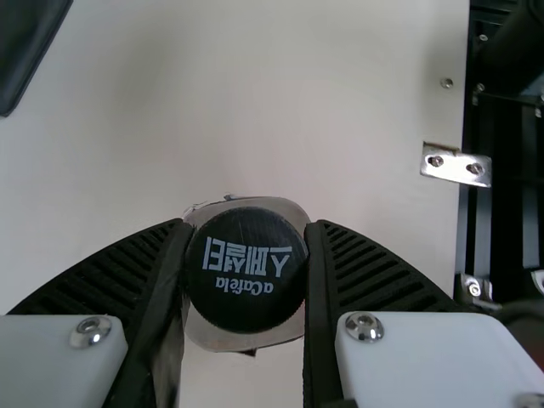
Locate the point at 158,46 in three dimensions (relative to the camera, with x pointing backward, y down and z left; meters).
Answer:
(-0.373, -0.173, 0.129)

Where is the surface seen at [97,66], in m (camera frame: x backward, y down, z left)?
(-0.364, -0.147, 0.194)

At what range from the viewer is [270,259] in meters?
0.104

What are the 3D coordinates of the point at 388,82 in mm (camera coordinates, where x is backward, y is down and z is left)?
(-363, -128, -128)

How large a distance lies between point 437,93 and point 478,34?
10.6 cm

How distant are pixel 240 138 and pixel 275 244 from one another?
24.9 cm

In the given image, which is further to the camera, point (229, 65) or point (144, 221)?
point (229, 65)

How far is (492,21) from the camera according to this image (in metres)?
0.395

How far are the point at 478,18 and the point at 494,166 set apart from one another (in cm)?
19.3

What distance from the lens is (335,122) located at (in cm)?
34.7

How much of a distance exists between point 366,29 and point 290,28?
0.294 ft

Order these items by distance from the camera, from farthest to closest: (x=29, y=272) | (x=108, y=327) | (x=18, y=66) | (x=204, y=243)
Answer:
(x=18, y=66), (x=29, y=272), (x=204, y=243), (x=108, y=327)

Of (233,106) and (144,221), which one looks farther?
(233,106)

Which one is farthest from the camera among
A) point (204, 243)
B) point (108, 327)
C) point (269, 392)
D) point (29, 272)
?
point (29, 272)

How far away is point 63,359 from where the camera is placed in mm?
61

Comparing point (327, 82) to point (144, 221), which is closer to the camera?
point (144, 221)

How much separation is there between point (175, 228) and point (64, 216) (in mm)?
255

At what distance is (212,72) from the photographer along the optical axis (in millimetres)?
364

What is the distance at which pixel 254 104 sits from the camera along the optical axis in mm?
352

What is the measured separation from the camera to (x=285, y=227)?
0.108 metres

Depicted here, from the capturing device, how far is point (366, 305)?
0.081 m

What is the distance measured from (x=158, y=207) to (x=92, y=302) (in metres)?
0.246

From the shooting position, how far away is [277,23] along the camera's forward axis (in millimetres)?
385
